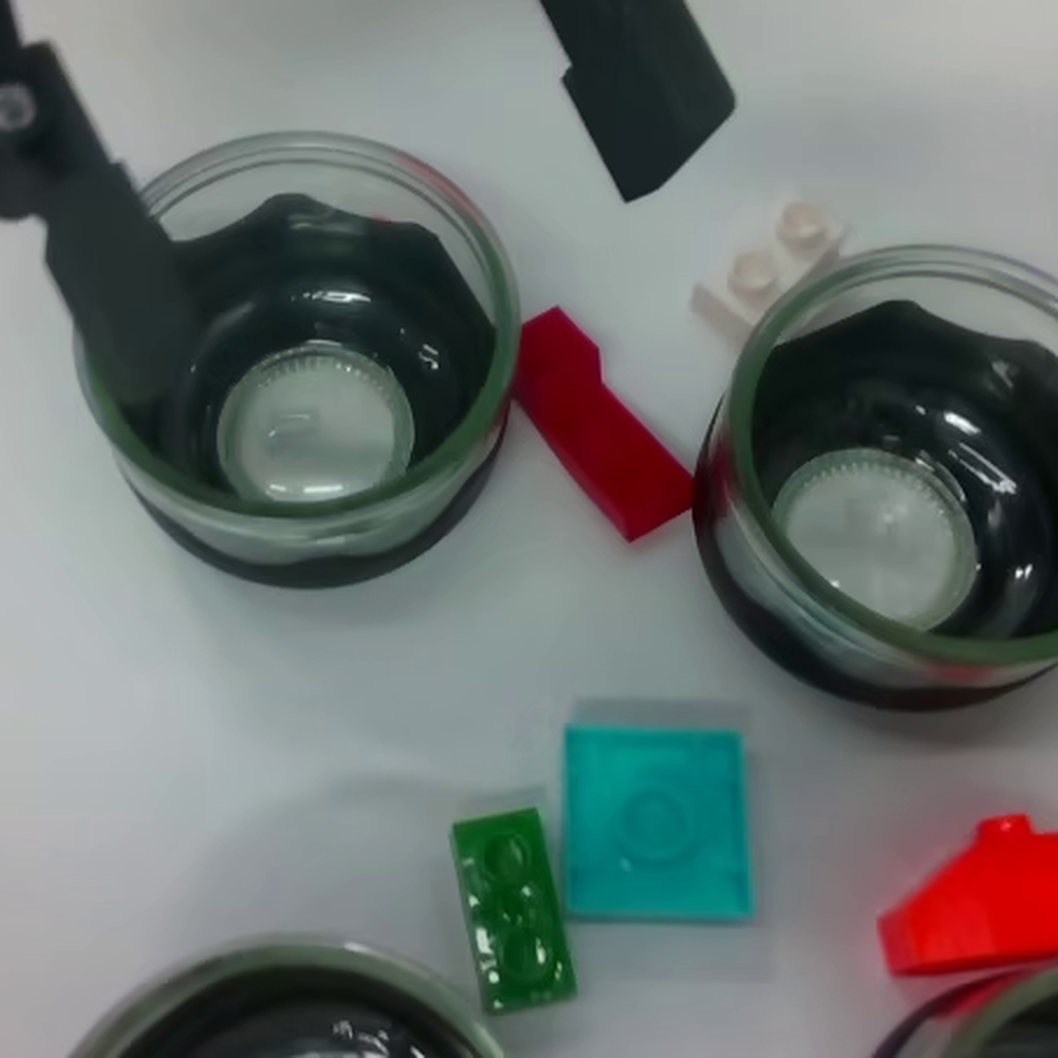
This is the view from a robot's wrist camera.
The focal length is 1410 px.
- Which direction, right or left, gets the green block located at [513, 924] over to the red block located at [1012, 905]?
= right
- Is the width of the green block located at [513, 924] over 27 mm?
= no
